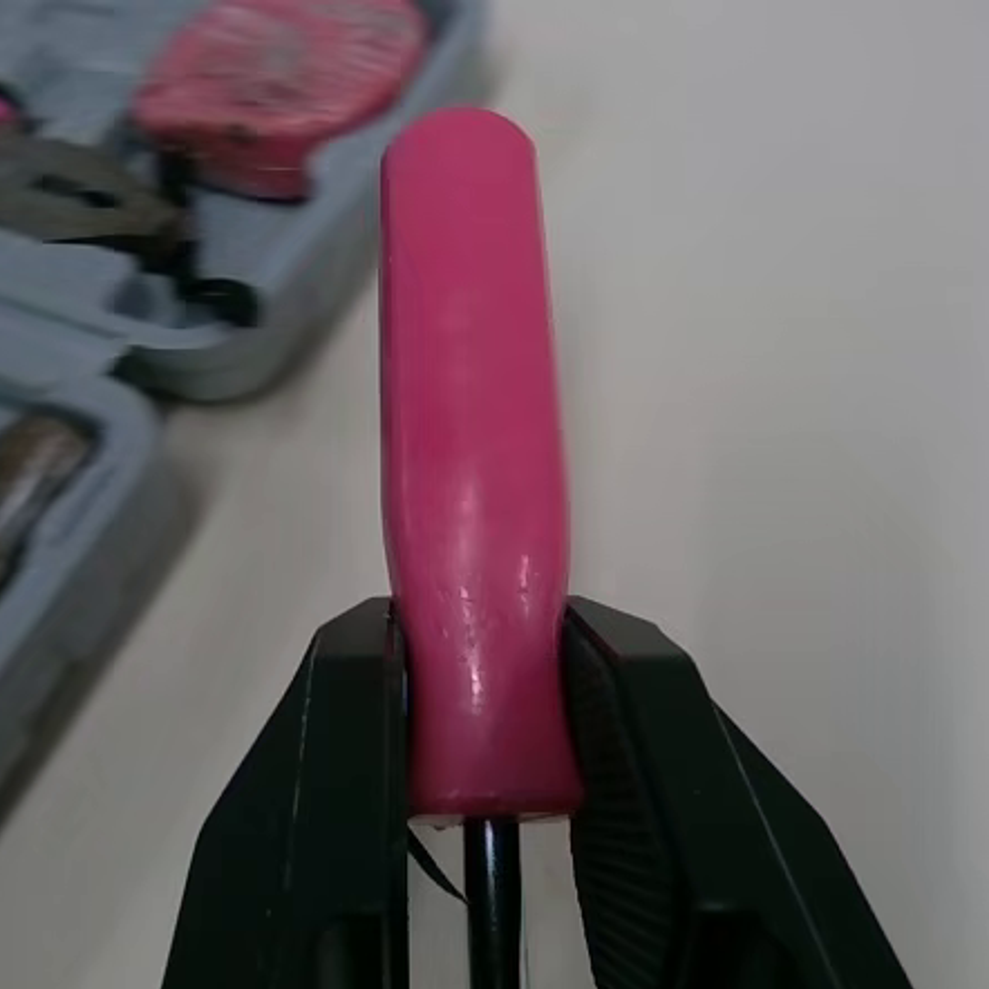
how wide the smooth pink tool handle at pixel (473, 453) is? 2.0 cm
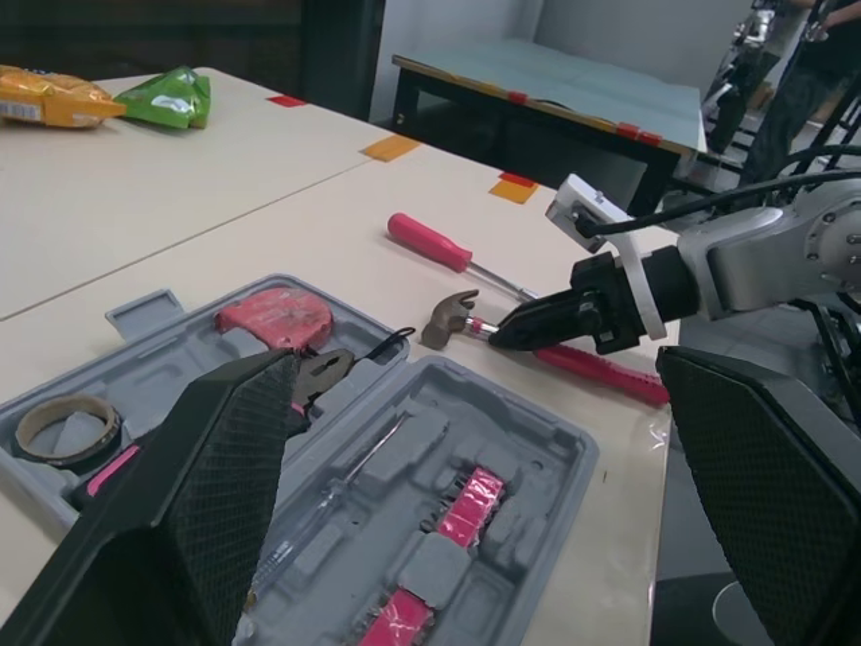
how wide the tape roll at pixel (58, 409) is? 4.3 cm
